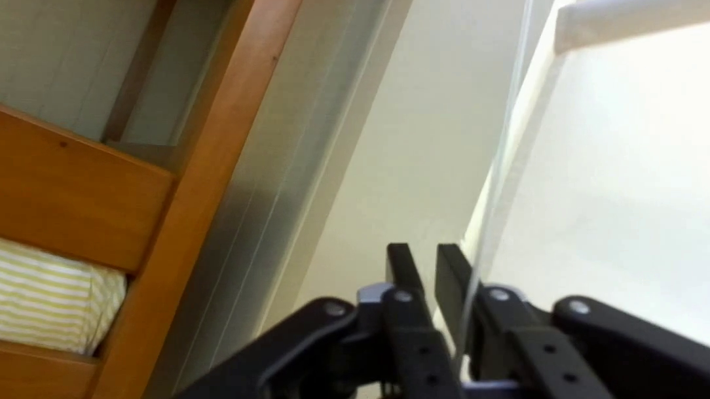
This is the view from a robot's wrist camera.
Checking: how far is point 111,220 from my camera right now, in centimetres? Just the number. 39.7
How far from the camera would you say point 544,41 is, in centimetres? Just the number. 28.5
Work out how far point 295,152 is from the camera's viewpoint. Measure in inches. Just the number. 21.7
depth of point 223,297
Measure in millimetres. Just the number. 561
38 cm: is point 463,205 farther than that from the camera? No
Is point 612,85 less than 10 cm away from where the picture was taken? No
